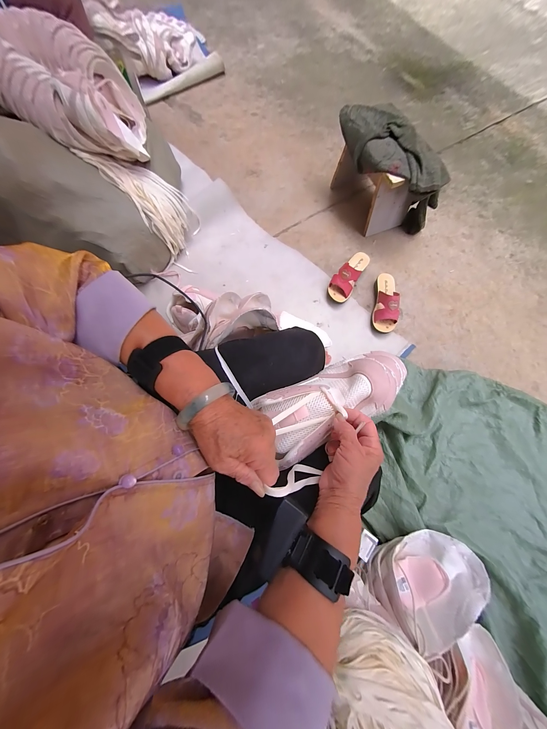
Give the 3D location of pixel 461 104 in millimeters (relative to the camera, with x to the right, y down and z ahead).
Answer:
(902, -1252, 1121)

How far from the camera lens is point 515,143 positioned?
1.065 m

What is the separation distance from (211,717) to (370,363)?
35.5 centimetres

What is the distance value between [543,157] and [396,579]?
1761 millimetres

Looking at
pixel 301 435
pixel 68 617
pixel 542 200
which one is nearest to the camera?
pixel 68 617

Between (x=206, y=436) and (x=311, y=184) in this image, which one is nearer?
(x=206, y=436)

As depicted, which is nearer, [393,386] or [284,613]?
[284,613]

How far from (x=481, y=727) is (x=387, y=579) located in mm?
278

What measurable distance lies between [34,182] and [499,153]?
5.815 feet

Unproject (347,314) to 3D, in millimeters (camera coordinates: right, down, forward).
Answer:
(266, -180, 841)

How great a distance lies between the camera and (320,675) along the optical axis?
0.578 feet

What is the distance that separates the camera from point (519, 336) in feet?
2.671

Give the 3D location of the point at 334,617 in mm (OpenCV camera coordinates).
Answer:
(52, 216, 199)

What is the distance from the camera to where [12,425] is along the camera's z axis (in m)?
0.146

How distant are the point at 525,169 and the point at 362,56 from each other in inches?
39.57

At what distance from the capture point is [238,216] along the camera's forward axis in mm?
935

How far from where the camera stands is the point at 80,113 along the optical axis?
61.9 centimetres

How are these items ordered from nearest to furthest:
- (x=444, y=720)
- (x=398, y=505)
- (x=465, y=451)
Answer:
1. (x=444, y=720)
2. (x=398, y=505)
3. (x=465, y=451)

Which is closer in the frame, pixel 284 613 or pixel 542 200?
pixel 284 613

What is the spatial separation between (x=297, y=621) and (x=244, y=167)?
4.491ft

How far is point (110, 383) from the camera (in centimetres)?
21.7

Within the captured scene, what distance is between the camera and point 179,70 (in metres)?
1.126

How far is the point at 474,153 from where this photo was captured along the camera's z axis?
1.063 metres
